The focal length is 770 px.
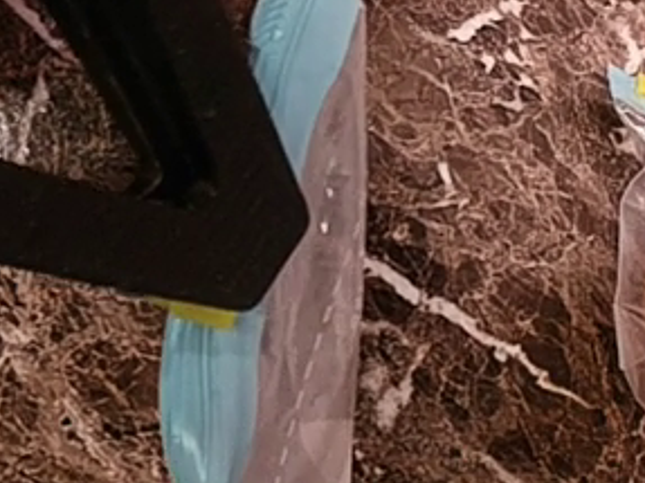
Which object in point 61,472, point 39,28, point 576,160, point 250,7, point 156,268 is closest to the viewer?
point 156,268

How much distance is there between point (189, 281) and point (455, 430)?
15.6 cm

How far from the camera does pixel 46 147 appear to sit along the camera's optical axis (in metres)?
0.205

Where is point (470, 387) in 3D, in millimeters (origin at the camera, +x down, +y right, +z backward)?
(44, 45, -226)

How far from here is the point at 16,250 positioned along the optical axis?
6.8 cm

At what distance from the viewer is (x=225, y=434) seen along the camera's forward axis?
91 mm

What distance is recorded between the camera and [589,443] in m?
0.234

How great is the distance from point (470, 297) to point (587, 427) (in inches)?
2.33

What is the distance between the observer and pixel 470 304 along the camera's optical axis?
23.3 cm

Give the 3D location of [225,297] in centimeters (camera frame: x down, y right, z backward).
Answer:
(0.6, -1.1, -8.7)

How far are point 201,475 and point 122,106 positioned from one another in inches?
1.76

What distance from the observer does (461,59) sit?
0.257 meters

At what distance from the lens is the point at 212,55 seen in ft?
0.252

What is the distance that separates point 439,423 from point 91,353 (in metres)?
0.101

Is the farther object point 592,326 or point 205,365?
point 592,326

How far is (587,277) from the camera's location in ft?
0.819

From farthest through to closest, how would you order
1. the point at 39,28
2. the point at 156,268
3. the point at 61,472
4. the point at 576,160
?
the point at 576,160 → the point at 39,28 → the point at 61,472 → the point at 156,268

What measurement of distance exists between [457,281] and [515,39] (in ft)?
0.314

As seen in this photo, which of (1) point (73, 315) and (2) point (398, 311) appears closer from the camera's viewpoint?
(1) point (73, 315)

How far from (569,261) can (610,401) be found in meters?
0.048

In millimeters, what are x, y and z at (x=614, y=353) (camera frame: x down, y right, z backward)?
(39, 98, -245)

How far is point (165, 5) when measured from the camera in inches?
2.80
